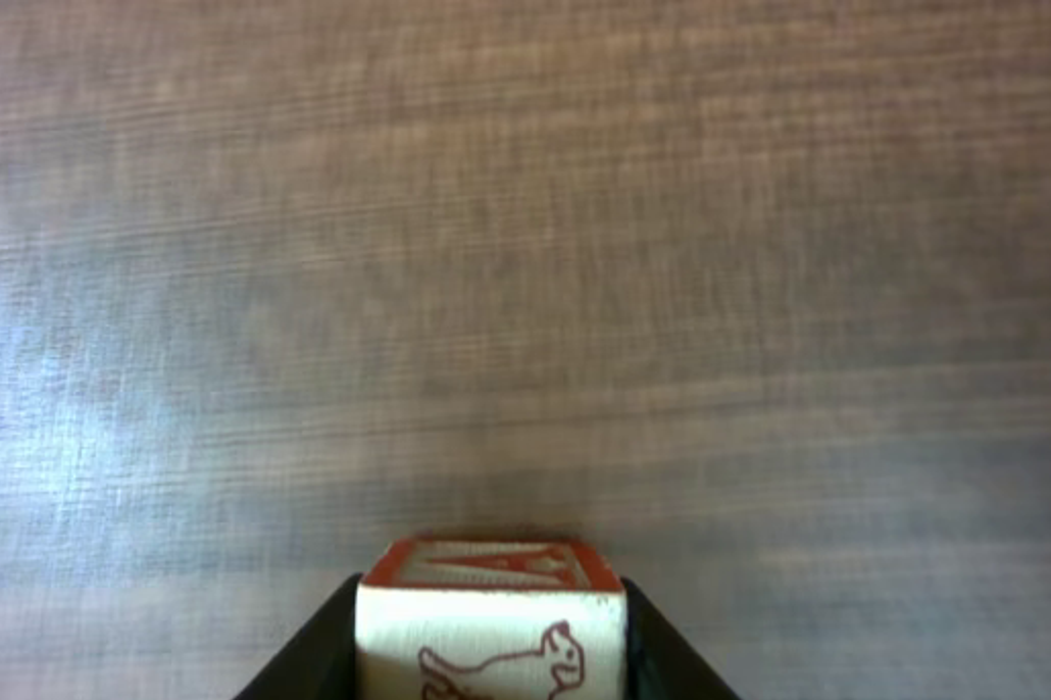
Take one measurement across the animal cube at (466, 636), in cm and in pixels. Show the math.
True size ~ 3.0 cm
Opposite edges: (356, 636), (623, 636)
Size in the image = 623 - 356 = 267 px
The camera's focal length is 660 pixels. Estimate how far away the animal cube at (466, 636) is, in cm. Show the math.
Depth = focal length * true size / size in the image = 660 * 3.0 / 267 = 7.4 cm
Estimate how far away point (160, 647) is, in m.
0.101
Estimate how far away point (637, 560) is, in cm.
10.0
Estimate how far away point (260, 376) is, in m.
0.103
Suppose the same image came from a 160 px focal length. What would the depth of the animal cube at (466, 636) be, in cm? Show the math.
Depth = focal length * true size / size in the image = 160 * 3.0 / 267 = 1.8 cm
